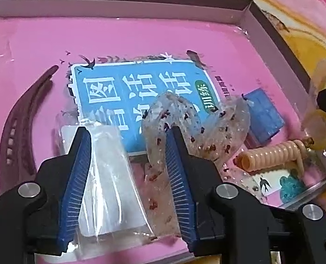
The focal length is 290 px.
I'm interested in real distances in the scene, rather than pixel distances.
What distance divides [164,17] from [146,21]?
0.074ft

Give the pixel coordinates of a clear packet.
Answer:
[111, 191]

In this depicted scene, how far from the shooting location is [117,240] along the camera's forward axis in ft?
0.528

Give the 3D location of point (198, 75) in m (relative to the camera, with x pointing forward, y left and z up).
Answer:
(0.259, -0.032, 0.050)

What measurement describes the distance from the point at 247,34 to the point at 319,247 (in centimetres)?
31.1

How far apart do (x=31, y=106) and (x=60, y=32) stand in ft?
0.332

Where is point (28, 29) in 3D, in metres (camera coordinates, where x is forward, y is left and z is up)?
(0.221, 0.117, 0.086)

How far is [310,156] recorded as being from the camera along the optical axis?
10.34 inches

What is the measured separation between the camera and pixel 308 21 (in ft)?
1.422

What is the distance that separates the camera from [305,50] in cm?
37.3

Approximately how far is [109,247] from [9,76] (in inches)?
5.59

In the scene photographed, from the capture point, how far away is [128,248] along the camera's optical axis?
0.167 m

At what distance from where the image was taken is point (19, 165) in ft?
0.466

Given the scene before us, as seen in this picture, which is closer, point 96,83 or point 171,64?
point 96,83

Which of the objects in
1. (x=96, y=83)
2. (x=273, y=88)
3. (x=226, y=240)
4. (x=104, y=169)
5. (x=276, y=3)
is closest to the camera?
(x=226, y=240)

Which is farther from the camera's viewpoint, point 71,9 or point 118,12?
point 118,12

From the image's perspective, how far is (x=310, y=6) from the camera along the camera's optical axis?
475mm

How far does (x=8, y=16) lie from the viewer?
21.7 centimetres
